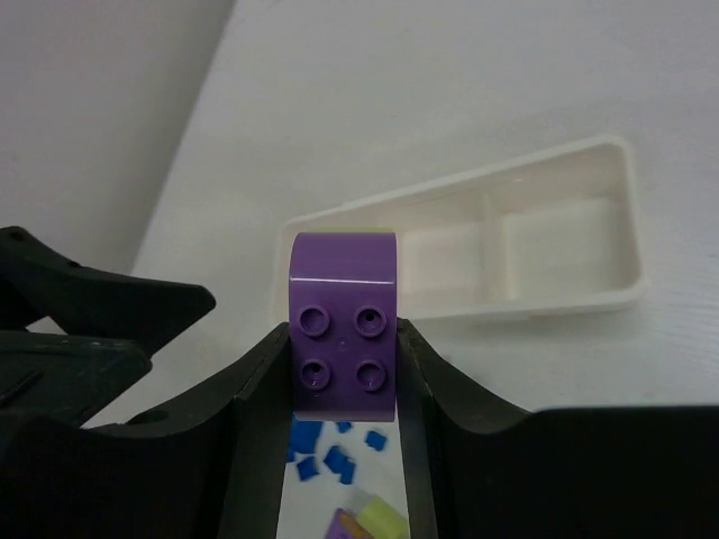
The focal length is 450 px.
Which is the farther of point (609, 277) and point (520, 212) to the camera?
point (520, 212)

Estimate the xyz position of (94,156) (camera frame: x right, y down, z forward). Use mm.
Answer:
(-398, -173, 656)

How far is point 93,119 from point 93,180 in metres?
0.088

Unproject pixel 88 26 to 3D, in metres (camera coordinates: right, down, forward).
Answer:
(-0.383, -0.345, 0.614)

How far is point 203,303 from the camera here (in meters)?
0.219

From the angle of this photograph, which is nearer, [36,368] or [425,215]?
[36,368]

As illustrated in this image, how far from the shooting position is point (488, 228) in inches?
11.87

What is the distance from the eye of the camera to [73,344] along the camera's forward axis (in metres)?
0.149

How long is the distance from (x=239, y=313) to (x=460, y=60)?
340 millimetres

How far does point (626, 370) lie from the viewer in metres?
0.266

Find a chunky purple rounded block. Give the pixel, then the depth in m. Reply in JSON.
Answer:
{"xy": [343, 326], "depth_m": 0.130}

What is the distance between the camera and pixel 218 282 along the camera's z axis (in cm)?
52.7

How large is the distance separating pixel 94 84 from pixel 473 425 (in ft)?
2.491

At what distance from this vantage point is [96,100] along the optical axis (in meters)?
0.641

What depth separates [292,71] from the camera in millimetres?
554

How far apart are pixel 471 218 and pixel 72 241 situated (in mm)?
605

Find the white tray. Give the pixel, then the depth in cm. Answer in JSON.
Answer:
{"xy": [562, 241], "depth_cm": 30.4}

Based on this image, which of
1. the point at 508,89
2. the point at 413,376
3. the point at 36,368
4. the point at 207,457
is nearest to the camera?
the point at 207,457

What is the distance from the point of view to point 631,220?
0.843ft
